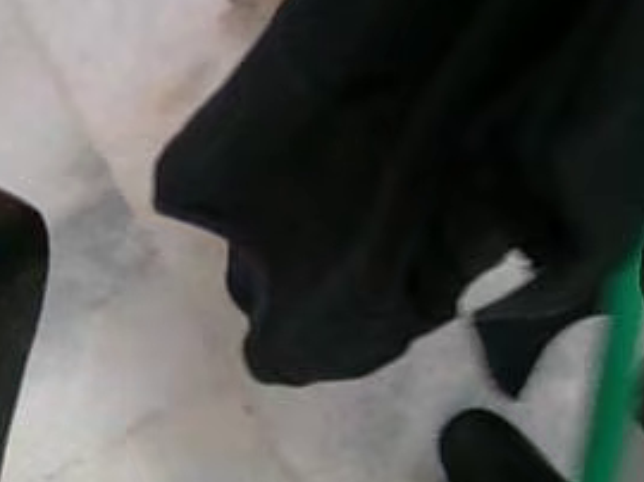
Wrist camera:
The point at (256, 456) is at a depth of 684 millimeters.
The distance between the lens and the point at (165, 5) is 808 millimeters.
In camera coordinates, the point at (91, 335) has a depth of 700 millimeters.
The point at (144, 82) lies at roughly 777 millimeters from the camera.
